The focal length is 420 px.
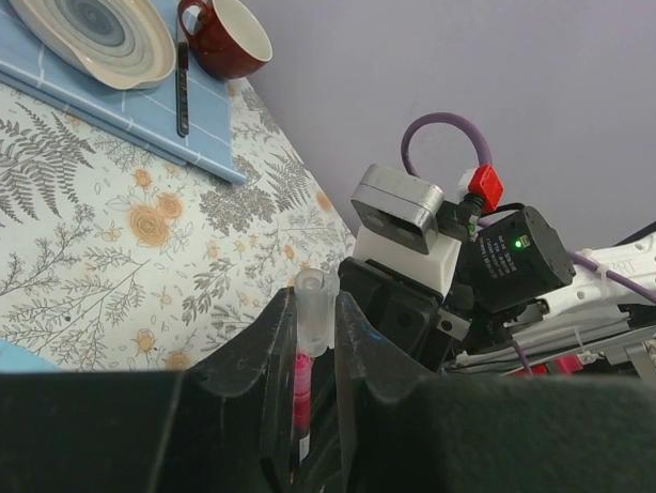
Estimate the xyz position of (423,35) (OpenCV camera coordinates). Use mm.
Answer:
(145, -320, 637)

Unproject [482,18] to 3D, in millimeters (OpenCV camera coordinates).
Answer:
(222, -327, 603)

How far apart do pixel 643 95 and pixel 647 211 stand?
174mm

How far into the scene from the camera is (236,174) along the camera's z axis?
1.702 ft

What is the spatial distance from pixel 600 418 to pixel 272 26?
0.78 metres

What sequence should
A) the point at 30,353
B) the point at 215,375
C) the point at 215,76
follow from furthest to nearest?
the point at 215,76, the point at 30,353, the point at 215,375

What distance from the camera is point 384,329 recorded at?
21.9cm

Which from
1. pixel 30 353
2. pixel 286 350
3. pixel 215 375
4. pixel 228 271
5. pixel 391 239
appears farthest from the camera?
pixel 228 271

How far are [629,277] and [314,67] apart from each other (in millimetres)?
549

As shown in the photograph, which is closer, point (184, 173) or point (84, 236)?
point (84, 236)

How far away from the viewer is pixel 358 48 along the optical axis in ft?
2.21

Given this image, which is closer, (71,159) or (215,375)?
(215,375)

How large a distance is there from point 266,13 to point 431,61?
0.934 ft

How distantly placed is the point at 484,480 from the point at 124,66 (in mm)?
537

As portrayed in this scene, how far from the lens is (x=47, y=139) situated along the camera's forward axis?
361 mm

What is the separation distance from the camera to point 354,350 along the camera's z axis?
0.297ft

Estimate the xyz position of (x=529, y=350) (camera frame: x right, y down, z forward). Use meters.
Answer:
(0.370, 0.190, 0.772)

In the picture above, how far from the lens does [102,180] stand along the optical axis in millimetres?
387

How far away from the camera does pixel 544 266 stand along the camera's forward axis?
25.4 centimetres

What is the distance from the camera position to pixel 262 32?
0.63 meters

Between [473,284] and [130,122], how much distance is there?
35.9 centimetres

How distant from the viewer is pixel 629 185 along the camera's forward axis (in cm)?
63.6

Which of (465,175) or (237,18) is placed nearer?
(465,175)
